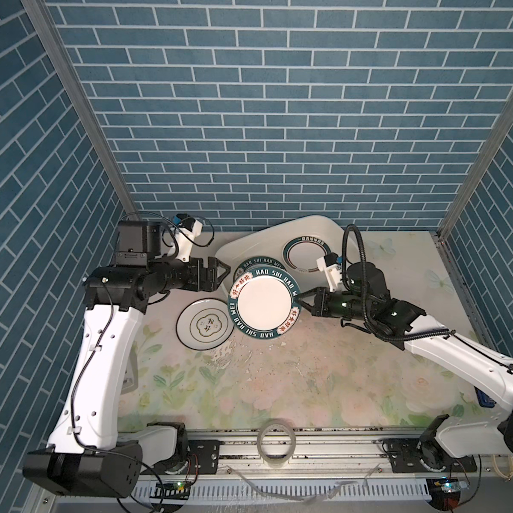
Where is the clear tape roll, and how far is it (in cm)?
(272, 463), 72.3 cm
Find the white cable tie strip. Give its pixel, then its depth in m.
(364, 481), 0.725 m
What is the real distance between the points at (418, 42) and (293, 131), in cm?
38.0
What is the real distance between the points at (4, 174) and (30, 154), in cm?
8.7
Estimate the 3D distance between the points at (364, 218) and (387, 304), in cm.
66.4
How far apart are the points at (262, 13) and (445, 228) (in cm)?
96.7
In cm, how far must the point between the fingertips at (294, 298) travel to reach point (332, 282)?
11.0
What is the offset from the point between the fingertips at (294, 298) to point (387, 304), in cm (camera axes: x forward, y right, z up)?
-14.9, 17.7, 0.7
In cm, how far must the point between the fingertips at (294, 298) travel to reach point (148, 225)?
38.2
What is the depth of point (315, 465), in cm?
74.5
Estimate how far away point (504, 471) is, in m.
0.73
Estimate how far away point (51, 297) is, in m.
0.77
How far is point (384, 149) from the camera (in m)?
1.00
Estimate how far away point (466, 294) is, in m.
1.12
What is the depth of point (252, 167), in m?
1.05
